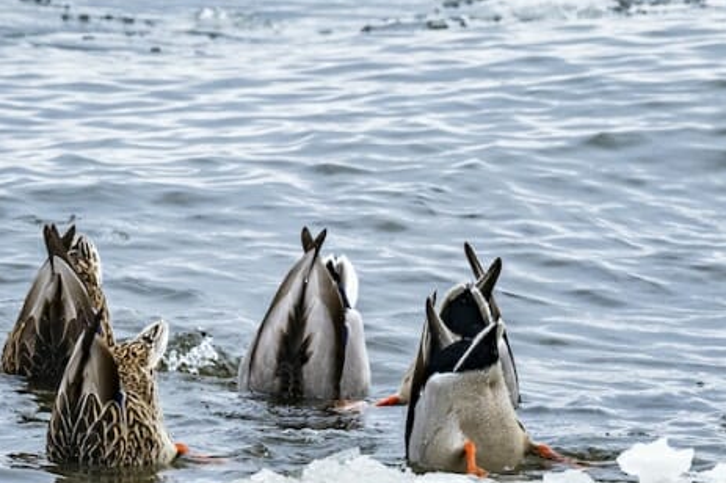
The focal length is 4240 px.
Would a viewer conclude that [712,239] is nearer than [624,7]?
Yes

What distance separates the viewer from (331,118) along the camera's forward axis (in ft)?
91.9

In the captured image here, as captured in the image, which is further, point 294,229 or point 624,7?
point 624,7

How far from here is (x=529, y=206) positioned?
24443 mm

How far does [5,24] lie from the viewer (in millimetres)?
32692

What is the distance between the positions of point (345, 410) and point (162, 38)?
48.1ft

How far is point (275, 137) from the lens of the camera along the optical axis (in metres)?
27.1

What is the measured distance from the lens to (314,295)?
17810 millimetres

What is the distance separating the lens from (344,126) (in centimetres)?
2764

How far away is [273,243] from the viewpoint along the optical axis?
75.1 feet

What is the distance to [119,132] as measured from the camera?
89.0ft

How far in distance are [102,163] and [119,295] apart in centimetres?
488

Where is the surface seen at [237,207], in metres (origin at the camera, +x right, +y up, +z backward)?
(-0.71, 0.19, -24.15)

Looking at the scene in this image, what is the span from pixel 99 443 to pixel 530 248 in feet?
23.4

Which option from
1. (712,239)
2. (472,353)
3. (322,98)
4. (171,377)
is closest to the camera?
(472,353)

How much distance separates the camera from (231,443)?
16809 mm

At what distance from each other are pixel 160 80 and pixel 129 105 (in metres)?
1.37

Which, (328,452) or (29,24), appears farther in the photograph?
(29,24)

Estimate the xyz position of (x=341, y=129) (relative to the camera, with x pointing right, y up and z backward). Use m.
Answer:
(-0.14, 0.73, -27.47)

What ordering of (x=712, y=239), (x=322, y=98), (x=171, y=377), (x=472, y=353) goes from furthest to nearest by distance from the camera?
1. (x=322, y=98)
2. (x=712, y=239)
3. (x=171, y=377)
4. (x=472, y=353)

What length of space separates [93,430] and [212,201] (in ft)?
28.1

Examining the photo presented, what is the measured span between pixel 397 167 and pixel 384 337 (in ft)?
19.8

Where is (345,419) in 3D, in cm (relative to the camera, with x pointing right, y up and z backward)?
(-7, -74, -1752)
